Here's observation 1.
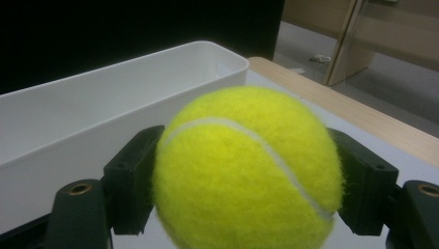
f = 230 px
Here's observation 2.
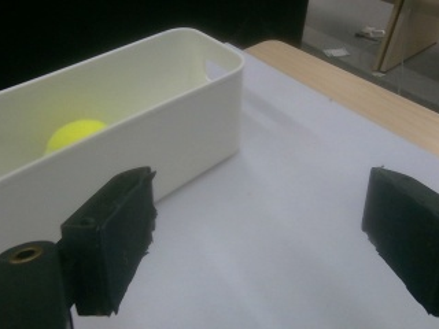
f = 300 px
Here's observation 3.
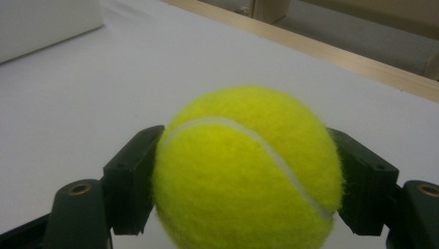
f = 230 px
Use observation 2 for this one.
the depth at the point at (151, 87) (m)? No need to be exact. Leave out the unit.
0.30
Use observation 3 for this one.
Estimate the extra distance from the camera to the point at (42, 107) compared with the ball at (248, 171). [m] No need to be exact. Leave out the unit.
0.17
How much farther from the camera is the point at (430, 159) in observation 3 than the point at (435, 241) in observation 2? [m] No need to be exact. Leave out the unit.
0.14
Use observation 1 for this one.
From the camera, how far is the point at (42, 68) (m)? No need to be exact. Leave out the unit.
0.90
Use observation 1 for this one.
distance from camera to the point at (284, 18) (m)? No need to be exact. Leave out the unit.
1.75
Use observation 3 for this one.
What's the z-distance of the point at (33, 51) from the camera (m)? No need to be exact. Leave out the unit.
0.29
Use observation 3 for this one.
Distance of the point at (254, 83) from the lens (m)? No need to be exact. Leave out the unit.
0.27
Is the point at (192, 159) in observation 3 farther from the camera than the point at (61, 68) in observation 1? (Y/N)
N
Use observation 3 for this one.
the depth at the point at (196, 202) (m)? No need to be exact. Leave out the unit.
0.06
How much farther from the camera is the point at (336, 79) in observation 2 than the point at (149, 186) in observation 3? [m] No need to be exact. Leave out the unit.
0.33
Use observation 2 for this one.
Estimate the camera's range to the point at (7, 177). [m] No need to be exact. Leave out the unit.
0.17
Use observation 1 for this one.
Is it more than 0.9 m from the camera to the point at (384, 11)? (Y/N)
Y
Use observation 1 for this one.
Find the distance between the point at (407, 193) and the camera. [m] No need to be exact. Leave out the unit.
0.06
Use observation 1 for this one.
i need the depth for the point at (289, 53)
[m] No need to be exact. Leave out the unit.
2.10
